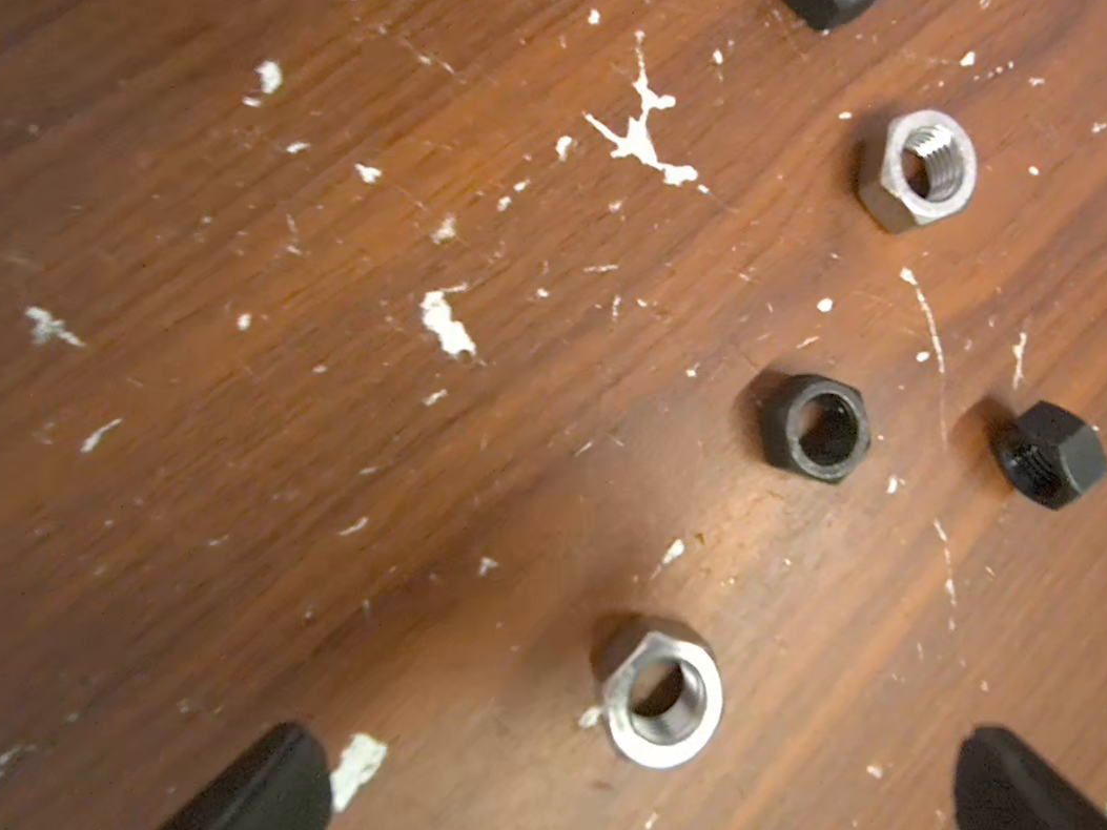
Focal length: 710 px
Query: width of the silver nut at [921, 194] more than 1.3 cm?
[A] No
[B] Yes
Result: B
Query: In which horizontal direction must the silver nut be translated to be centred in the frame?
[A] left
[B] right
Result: A
